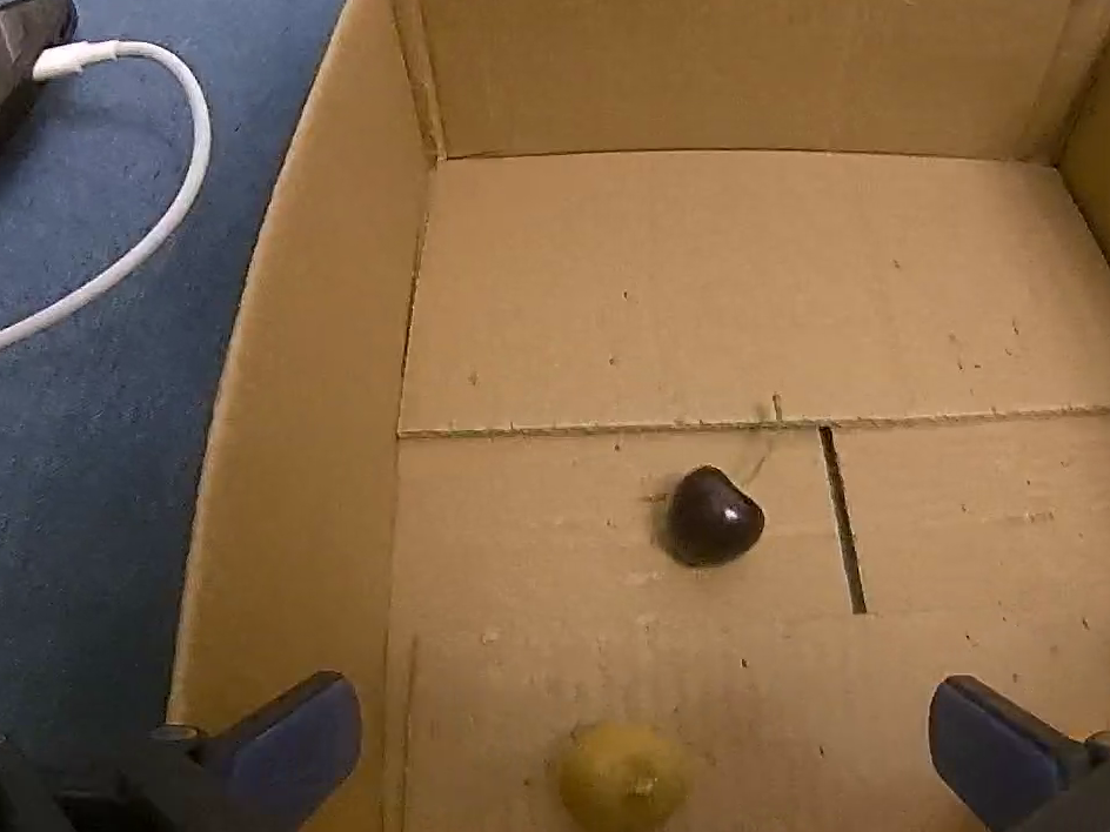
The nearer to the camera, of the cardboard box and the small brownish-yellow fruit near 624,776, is the small brownish-yellow fruit.
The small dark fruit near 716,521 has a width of twenty-six millimetres.
